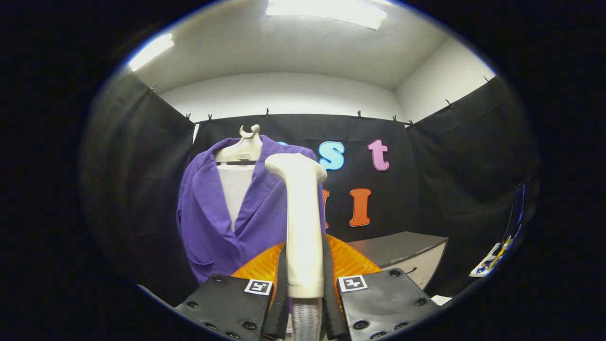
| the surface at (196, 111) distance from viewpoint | 138 centimeters |
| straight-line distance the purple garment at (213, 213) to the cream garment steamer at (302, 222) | 32 centimeters |
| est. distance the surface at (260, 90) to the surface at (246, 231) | 186 centimeters |
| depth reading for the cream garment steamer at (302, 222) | 12 centimeters |
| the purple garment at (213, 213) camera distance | 33 centimeters |
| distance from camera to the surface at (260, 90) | 154 centimeters |
